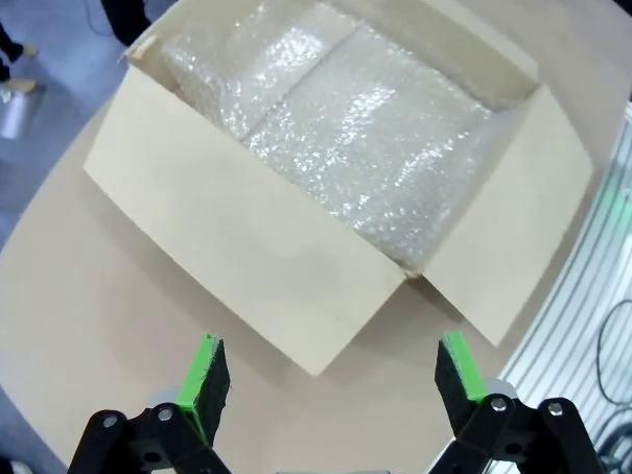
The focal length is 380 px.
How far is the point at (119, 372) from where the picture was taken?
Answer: 380 mm.
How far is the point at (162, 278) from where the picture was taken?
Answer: 399 mm.
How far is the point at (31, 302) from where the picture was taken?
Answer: 392 mm.
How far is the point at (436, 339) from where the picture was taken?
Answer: 388 mm.
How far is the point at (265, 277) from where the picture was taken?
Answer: 323 mm.
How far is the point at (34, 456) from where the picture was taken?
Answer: 1167 mm.
